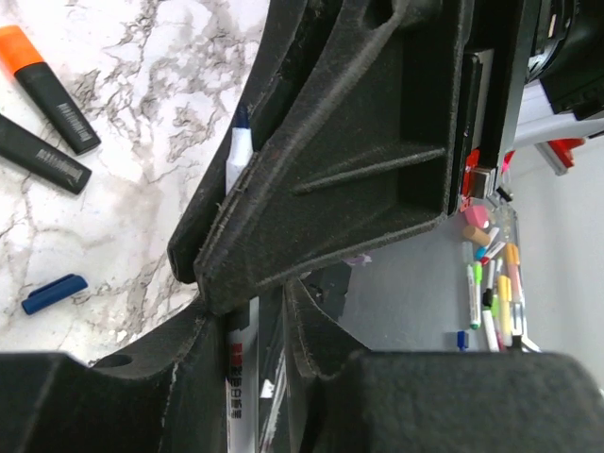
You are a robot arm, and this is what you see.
Measure how far the dark blue pen cap at x=54, y=293 and the surface at x=567, y=204 are from each other. (in cm) Answer in a sentence. -> The direct distance between the dark blue pen cap at x=54, y=293 and the surface at x=567, y=204 works out to 286.0 cm.
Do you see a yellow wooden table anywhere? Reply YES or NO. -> NO
How far into the scene is the surface at x=270, y=410, counting from the camera? (in cm) Answer in a sentence. -> The depth of the surface at x=270, y=410 is 36.7 cm.
